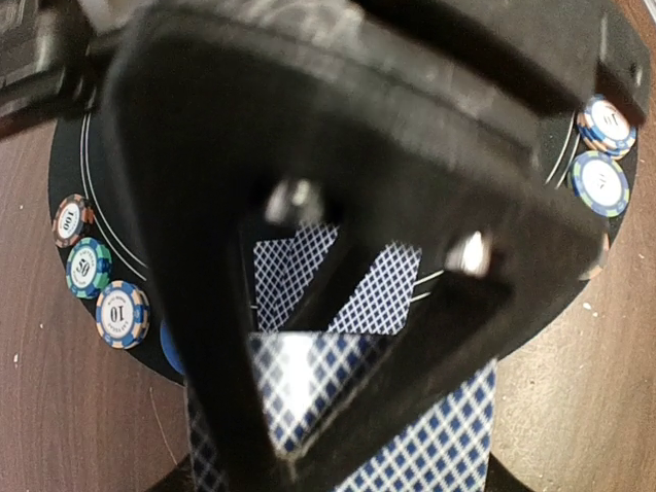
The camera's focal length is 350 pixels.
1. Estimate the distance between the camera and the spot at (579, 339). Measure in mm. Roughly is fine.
About 142 mm.
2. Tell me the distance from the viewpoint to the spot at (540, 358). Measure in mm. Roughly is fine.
About 144 mm.
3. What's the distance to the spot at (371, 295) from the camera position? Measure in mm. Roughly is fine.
About 162 mm.
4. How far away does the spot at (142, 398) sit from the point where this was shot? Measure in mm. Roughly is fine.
About 176 mm.
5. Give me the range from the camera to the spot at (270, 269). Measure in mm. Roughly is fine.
About 172 mm.
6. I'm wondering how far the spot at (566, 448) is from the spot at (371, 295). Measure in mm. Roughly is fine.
About 136 mm.
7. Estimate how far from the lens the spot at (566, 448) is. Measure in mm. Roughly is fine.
About 130 mm.
